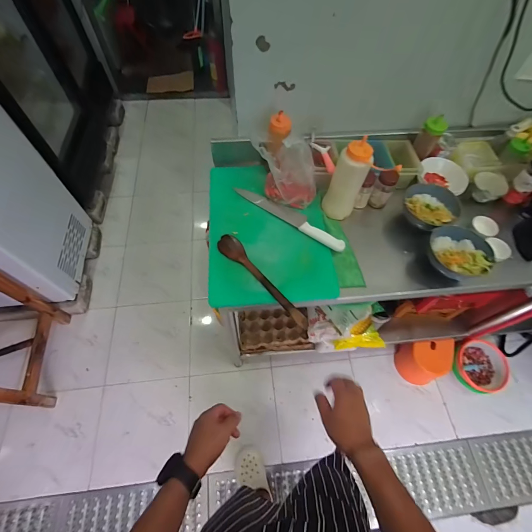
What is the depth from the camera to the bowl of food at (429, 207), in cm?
81.4
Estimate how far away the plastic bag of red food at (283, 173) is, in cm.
77.3
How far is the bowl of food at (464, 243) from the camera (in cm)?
75.2
